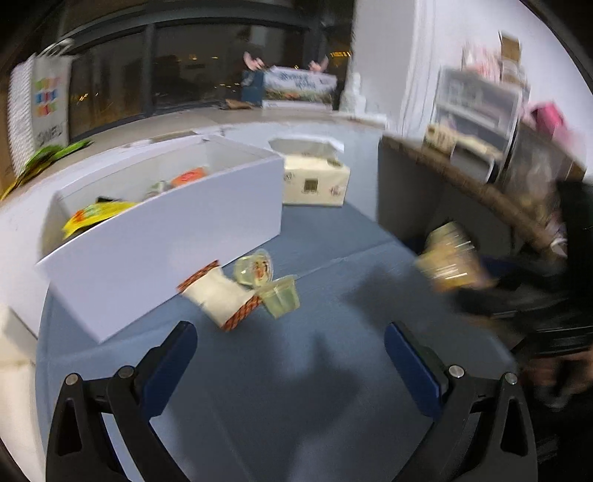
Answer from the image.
**Question:** For this image, is the white open box near (159, 237) less than 8.5 centimeters away from the camera? Return a boolean.
**Answer:** False

**Question:** Distance of the tissue pack near (315, 178) from the lens?
**Answer:** Depth: 36.6 centimeters.

**Question:** Could you estimate how far the spot at pixel (260, 181) is from the camera?
**Answer:** About 24.6 centimeters from the camera.

**Question:** Checking: how far is the tissue pack near (315, 178) from the white open box near (159, 237)?
**Answer:** About 26.8 centimeters, straight-line.

**Question:** What distance is the spot at pixel (211, 197) from the camera at?
**Answer:** Maybe 20.7 centimeters.

**Question:** Estimate the distance that separates the spot at pixel (328, 65) and the spot at pixel (260, 181).
**Answer:** Around 87.9 centimeters.

**Question:** Which is the more faraway one, the spot at pixel (231, 202) or the spot at pixel (328, 65)?
**Answer:** The spot at pixel (328, 65) is more distant.

